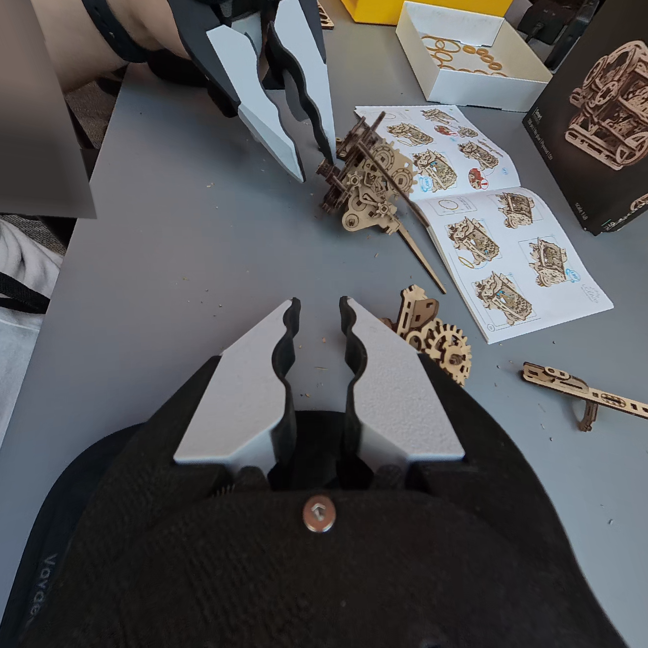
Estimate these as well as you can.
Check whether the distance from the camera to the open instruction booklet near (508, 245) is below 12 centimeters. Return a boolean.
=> false
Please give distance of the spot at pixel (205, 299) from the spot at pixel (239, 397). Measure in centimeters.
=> 13.2 centimeters
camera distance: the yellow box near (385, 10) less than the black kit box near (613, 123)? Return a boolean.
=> false
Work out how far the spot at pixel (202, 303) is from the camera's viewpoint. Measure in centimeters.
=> 19.0 centimeters
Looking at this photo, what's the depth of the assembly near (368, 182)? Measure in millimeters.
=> 199 millimeters
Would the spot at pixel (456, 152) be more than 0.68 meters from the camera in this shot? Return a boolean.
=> false
